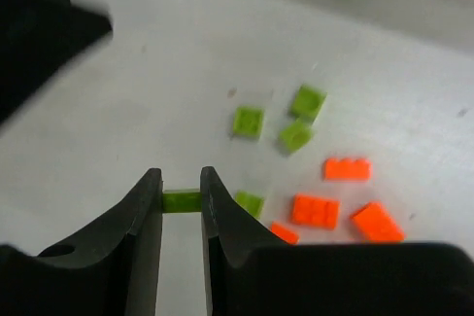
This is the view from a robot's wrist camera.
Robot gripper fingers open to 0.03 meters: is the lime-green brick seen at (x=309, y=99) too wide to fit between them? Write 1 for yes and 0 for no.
0
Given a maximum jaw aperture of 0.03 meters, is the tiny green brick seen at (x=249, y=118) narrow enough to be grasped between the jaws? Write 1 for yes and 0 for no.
1
